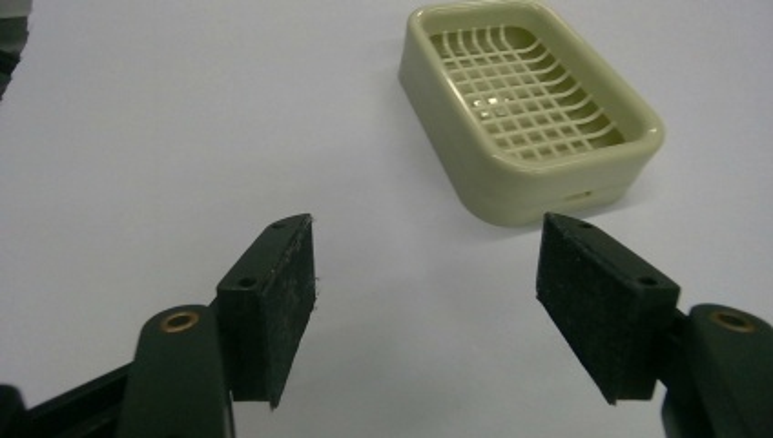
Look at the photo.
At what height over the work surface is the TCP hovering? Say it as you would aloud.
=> Four centimetres.
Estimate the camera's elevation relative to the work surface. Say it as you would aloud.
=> Fourteen centimetres.
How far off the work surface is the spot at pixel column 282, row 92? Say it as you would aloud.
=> Zero centimetres.
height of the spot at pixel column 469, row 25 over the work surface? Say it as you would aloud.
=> Two centimetres.
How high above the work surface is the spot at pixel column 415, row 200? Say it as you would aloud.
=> Zero centimetres.
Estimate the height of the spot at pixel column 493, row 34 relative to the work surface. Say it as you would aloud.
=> Two centimetres.
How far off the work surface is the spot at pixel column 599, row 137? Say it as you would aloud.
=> Two centimetres.
